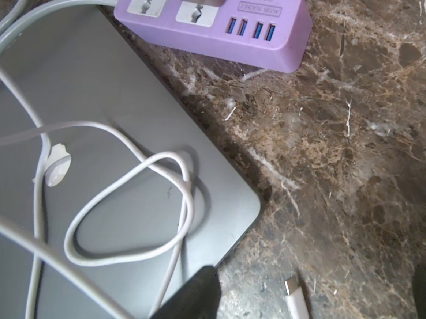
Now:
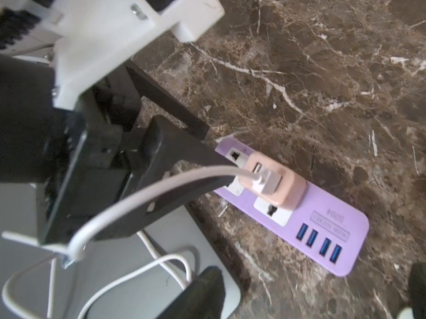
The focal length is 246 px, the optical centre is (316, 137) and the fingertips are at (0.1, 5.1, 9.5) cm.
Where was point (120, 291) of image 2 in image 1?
[111, 205]
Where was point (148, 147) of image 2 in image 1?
out of view
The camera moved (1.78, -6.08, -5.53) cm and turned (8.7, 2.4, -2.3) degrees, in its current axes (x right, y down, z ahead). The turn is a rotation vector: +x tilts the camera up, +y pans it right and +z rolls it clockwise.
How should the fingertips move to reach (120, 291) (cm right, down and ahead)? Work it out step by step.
In image 1: (111, 205)
Lens distortion: small, but non-square pixels can throw off triangulation
Depth ≈ 22.0 cm
Right of the camera ≈ -17.5 cm
Down from the camera ≈ 12.9 cm
Offset = (right, down, depth) − fingertips = (-17.5, 12.9, 22.0) − (0.1, 5.1, 9.5) = (-17.6, 7.8, 12.5) cm
Would the fingertips close on that exact spot? no
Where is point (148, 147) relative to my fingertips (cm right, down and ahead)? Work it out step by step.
In image 1: out of view, so can't triangulate
Depth ≈ 12.9 cm
Right of the camera = (x − centre x) × depth ÷ focal length = (148 − 316) × 12.9 ÷ 246 = -8.8 cm
Down from the camera = (y − centre y) × depth ÷ focal length = (147 − 137) × 12.9 ÷ 246 = 0.5 cm
Offset = (right, down, depth) − fingertips = (-8.8, 0.5, 12.9) − (0.1, 5.1, 9.5) = (-8.9, -4.6, 3.4) cm
Would the fingertips close on that exact spot? no
